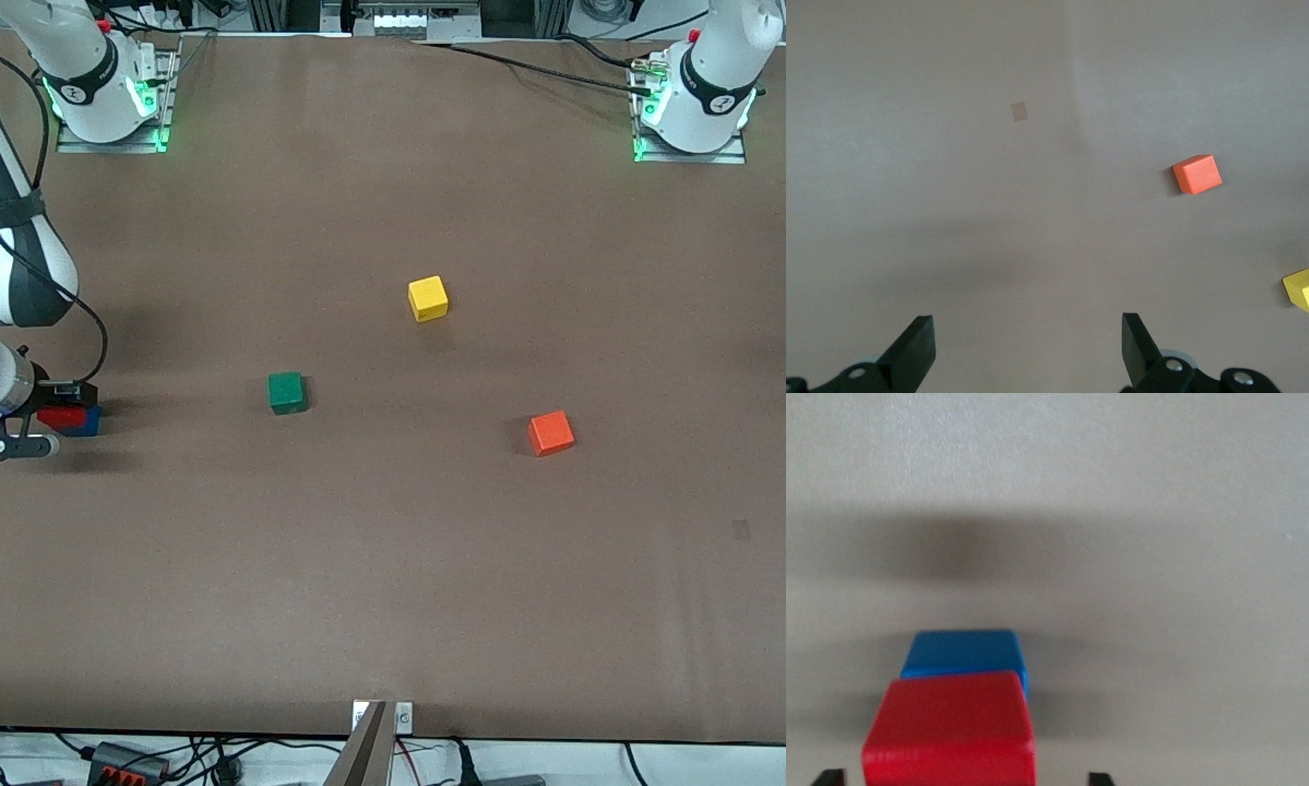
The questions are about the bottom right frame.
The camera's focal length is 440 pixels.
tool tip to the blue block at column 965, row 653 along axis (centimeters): 2.7
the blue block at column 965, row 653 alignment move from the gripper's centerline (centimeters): left: 0.3 / up: 4.5
